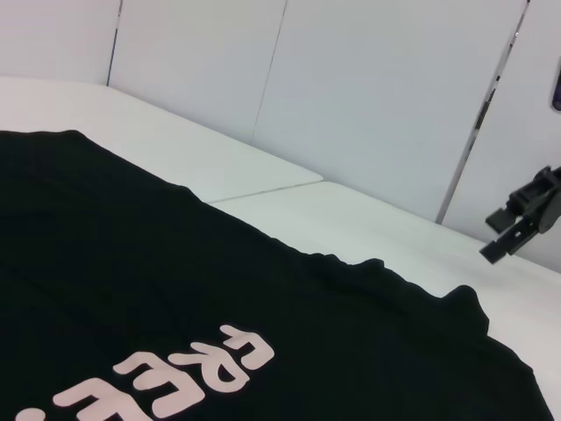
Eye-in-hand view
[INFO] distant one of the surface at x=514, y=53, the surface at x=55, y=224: the surface at x=514, y=53
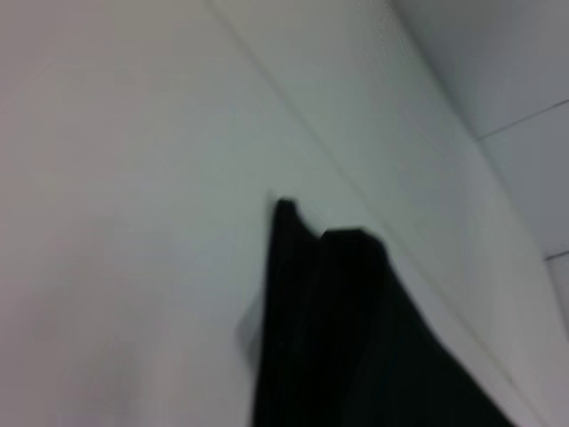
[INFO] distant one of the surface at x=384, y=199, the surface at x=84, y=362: the surface at x=384, y=199
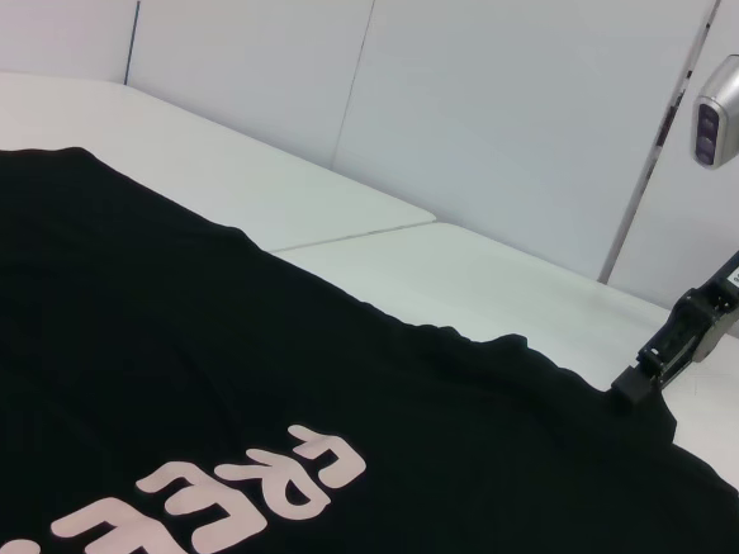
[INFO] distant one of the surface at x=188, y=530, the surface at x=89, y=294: the surface at x=89, y=294
